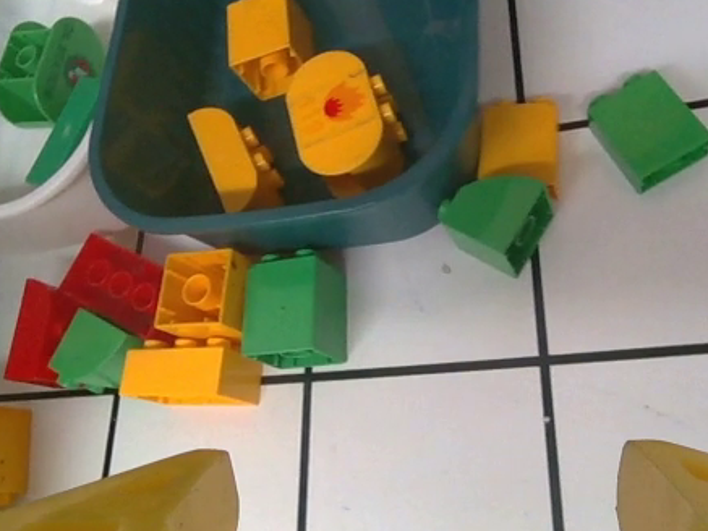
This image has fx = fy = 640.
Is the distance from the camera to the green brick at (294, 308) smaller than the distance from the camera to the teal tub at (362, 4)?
Yes.
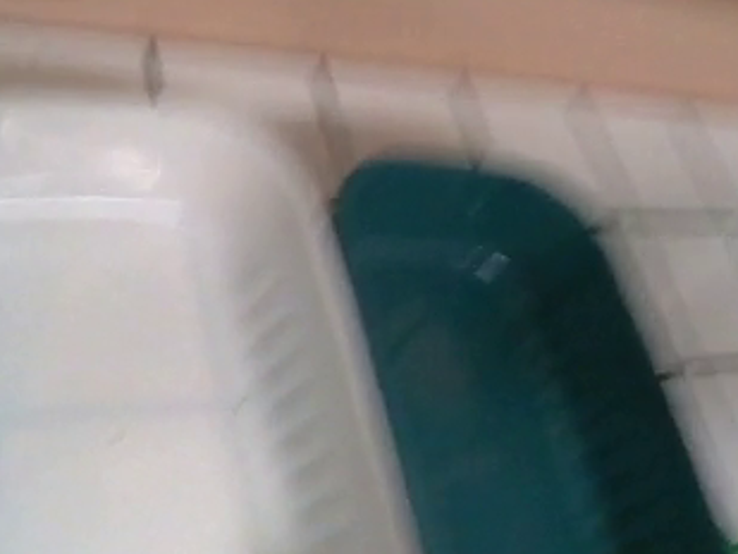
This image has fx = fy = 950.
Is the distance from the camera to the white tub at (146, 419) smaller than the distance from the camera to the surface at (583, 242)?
Yes.
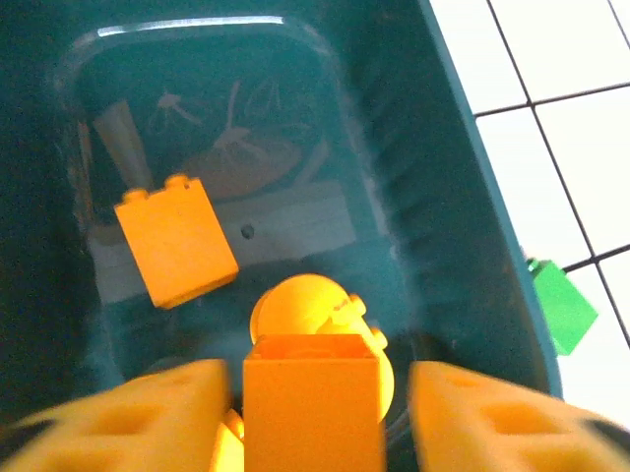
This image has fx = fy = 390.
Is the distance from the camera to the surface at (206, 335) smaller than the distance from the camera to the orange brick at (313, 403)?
No.
